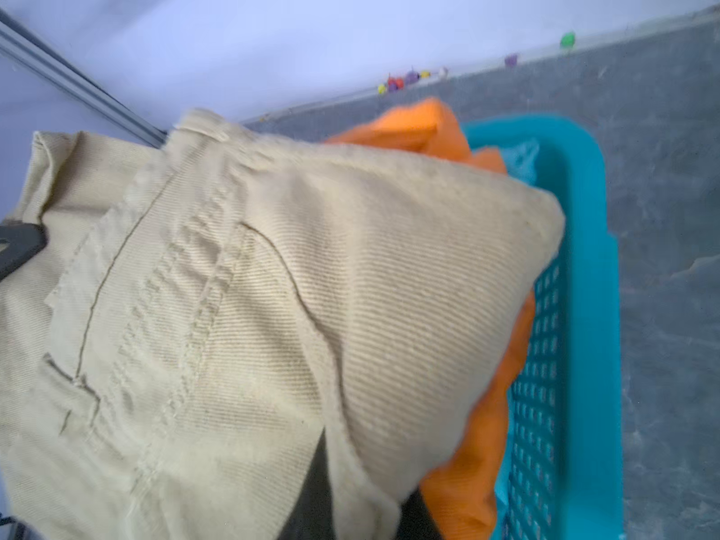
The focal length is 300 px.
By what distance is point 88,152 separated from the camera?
209 mm

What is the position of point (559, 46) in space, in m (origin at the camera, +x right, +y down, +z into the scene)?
(0.184, -0.193, 0.281)

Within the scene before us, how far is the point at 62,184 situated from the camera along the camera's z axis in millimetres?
204

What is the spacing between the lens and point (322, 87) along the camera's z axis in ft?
1.330

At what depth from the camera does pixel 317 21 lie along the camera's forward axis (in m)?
0.330

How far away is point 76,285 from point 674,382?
1.081ft

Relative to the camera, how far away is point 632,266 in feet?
0.678

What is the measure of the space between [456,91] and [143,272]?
326 millimetres

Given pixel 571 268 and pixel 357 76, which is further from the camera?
pixel 357 76

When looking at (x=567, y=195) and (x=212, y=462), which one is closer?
(x=212, y=462)

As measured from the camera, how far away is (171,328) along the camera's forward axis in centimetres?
11.4

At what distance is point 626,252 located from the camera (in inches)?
8.28

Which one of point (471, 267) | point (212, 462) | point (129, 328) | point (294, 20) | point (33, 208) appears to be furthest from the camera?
point (294, 20)

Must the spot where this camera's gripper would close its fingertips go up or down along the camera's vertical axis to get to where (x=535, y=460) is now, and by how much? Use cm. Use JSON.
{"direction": "down", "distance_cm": 3.3}

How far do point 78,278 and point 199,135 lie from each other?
8.9 cm

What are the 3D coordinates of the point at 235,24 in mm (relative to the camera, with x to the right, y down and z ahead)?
(-151, -277, 358)

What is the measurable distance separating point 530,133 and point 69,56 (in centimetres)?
69.2

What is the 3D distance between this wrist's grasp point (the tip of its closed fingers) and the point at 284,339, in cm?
3.7

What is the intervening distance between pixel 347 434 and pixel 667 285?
238 mm

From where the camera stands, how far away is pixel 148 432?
0.368 feet

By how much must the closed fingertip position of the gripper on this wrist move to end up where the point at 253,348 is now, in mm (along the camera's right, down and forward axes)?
(-33, -25, 4)

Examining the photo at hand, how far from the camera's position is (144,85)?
0.492 metres

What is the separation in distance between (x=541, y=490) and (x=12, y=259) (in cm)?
30.7

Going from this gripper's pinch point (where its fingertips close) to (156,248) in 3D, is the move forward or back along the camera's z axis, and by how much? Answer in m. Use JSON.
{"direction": "forward", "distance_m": 0.035}

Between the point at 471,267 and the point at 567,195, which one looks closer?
the point at 471,267

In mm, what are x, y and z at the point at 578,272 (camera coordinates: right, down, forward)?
(88, 1, 125)

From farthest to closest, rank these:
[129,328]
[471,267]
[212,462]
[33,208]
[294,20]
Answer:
[294,20], [33,208], [129,328], [212,462], [471,267]
